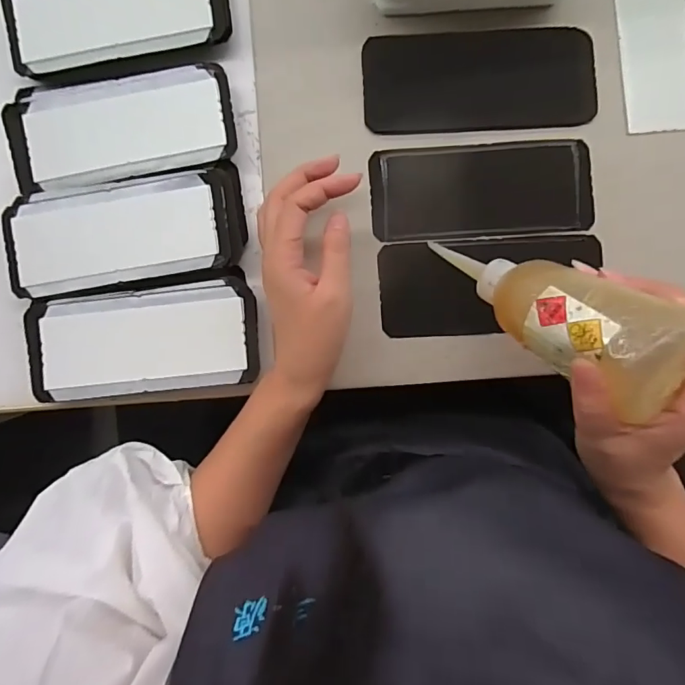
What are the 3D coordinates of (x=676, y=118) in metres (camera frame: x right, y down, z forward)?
(0.250, -0.170, 0.344)

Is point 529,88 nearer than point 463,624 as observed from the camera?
No

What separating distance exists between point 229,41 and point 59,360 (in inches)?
10.66

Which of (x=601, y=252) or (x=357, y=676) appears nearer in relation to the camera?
(x=357, y=676)

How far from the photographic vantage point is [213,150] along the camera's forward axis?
1.104 feet

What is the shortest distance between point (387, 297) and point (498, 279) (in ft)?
0.286

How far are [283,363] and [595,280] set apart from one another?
0.192 meters

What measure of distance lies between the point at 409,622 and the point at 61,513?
23.8 cm

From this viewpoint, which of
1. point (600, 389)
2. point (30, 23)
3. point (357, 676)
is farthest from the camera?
point (30, 23)

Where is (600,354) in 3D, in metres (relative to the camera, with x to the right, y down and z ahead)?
(0.129, 0.004, 0.245)

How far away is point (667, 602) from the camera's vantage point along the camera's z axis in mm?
229

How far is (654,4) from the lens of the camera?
1.097ft

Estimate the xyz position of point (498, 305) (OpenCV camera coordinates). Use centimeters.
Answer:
(9.7, -2.6, 30.3)

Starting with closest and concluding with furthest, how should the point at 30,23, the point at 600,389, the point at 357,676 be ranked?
the point at 357,676, the point at 600,389, the point at 30,23

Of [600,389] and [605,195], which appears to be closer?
[600,389]

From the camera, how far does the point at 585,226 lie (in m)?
0.355

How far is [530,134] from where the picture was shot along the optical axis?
1.163 feet

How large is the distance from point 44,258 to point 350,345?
0.238 meters

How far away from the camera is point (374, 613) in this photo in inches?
8.76

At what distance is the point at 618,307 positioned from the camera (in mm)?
245

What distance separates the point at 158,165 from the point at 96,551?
261 mm

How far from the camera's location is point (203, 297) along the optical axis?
13.67 inches

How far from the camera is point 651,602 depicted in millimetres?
227
